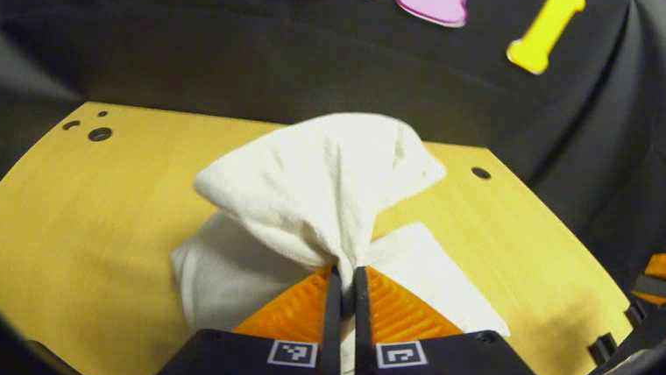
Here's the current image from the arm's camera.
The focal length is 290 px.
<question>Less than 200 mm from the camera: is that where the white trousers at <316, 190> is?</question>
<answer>yes</answer>
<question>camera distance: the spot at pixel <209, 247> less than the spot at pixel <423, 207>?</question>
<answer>yes</answer>
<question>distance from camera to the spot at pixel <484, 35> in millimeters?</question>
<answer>395 mm</answer>
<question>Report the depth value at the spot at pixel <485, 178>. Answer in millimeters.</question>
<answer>602 mm</answer>
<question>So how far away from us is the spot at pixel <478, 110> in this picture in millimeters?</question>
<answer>576 mm</answer>
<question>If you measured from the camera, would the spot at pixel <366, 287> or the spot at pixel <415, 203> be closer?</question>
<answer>the spot at pixel <366, 287></answer>
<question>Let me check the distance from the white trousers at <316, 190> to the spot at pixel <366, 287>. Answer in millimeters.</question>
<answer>67 mm</answer>
